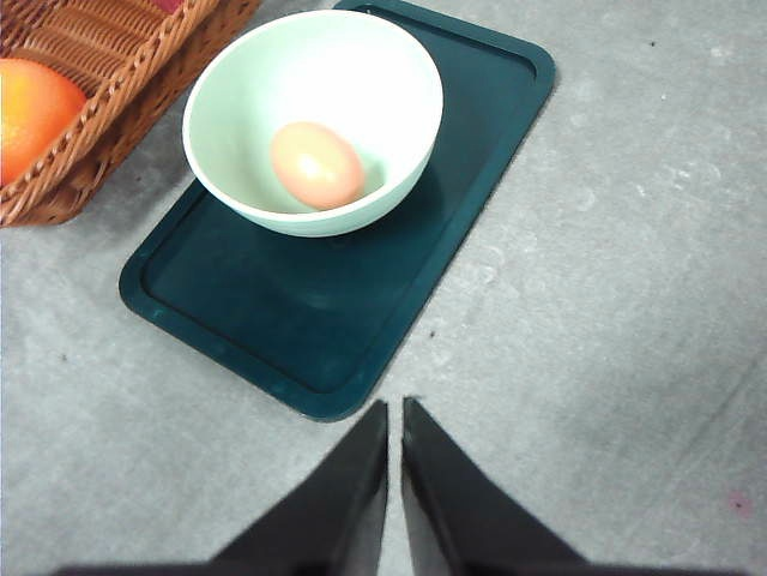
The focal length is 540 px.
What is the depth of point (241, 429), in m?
0.279
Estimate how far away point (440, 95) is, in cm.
27.1
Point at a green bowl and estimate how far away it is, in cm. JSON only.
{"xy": [313, 119], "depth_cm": 33.3}
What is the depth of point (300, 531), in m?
0.073
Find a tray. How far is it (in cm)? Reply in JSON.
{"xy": [325, 325], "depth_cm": 29.3}
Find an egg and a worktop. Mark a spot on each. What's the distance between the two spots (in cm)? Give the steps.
Egg: pixel (315, 165), depth: about 29.0 cm
Worktop: pixel (623, 300), depth: about 28.6 cm
Difference in the image plane: about 17.8 cm
Depth difference = 29.0 - 28.6 = 0.4 cm
Total distance = sqrt(difference in the image plane^2 + depth difference^2) = sqrt(17.8^2 + 0.4^2) = 17.8 cm
